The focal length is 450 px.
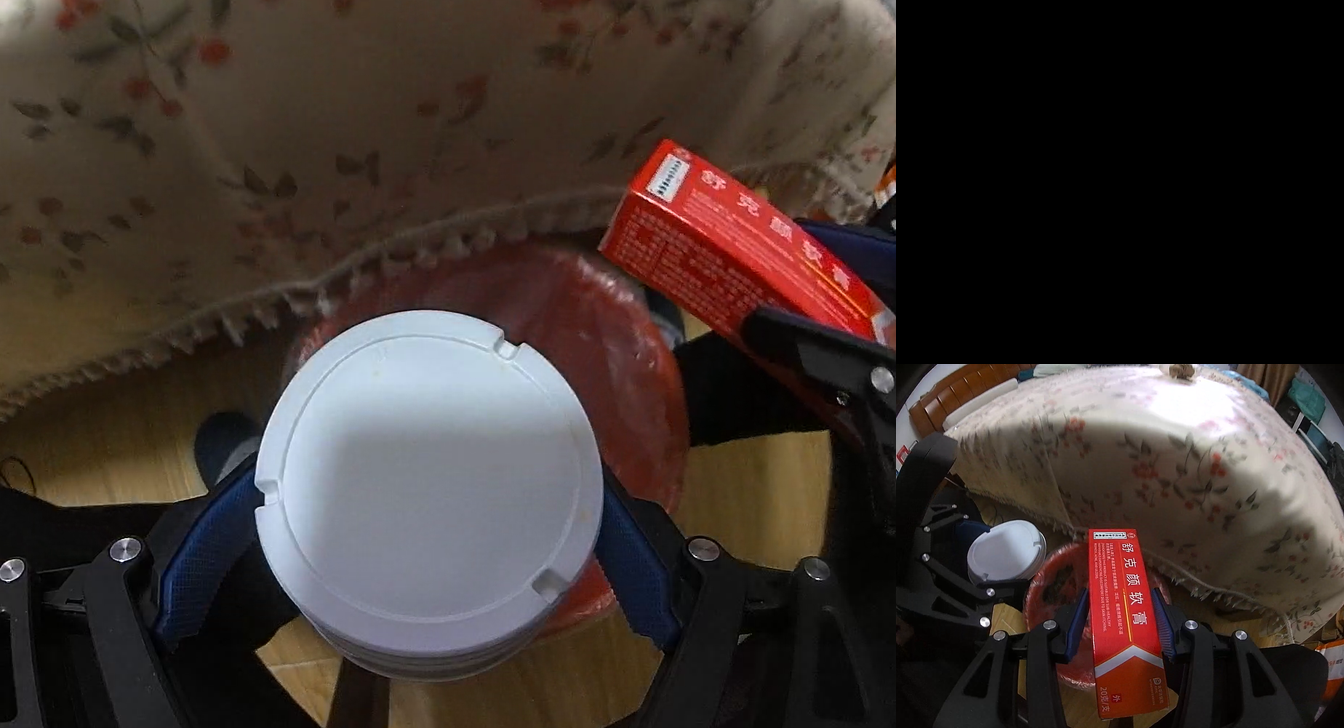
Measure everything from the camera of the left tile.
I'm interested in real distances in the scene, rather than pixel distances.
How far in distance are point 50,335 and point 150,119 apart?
0.597ft

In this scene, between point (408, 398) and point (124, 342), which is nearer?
point (408, 398)

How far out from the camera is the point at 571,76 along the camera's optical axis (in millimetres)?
155

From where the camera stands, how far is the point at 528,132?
0.19 meters

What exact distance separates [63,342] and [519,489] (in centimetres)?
28.5

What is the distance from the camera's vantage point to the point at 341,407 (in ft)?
0.33

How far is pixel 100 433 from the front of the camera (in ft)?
1.72

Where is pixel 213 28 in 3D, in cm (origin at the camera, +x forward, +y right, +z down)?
(9.0, -6.7, -9.8)

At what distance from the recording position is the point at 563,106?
0.574 ft

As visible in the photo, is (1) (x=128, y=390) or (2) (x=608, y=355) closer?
(2) (x=608, y=355)

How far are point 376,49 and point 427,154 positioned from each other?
68 millimetres

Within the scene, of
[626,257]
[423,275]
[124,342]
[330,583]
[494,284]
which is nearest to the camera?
[330,583]

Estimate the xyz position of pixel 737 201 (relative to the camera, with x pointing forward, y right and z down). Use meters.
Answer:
(0.114, 0.094, -0.050)

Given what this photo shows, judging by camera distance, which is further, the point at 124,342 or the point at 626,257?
the point at 124,342

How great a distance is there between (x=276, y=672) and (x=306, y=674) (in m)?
0.04

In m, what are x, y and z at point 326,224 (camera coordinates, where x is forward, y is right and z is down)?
(0.206, -0.059, -0.069)

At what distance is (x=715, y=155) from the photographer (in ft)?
0.77

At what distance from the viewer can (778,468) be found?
649 mm

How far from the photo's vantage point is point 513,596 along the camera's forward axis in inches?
3.16

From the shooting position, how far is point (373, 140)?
167 mm

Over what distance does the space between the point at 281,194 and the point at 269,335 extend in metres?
0.45

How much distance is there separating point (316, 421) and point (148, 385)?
0.60 m

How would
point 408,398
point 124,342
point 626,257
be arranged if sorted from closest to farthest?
1. point 408,398
2. point 626,257
3. point 124,342
